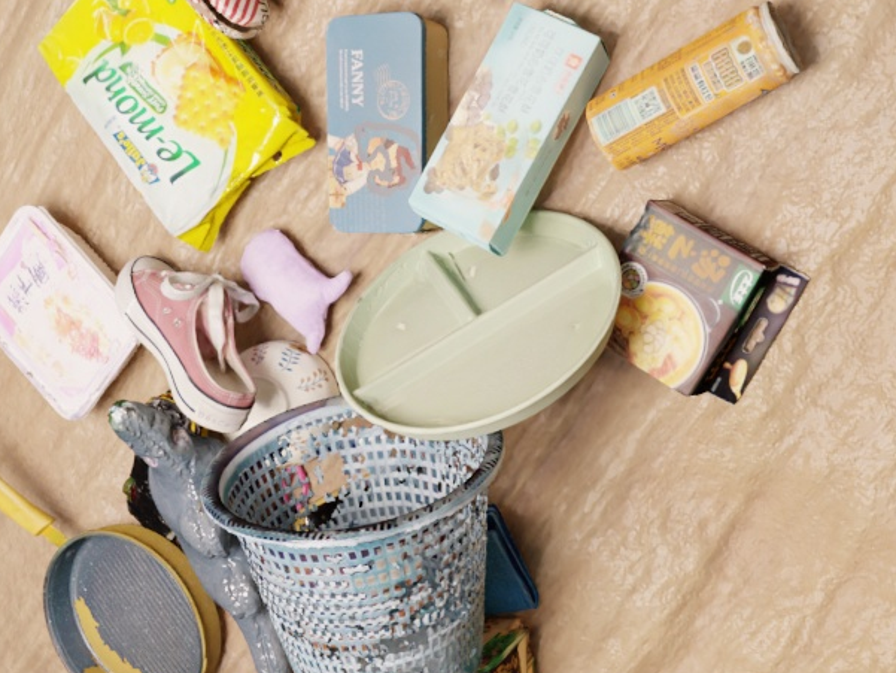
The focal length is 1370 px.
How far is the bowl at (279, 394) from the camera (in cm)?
119.6
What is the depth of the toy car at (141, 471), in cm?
128.3
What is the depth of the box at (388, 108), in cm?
109.5
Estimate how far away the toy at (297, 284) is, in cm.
118.0
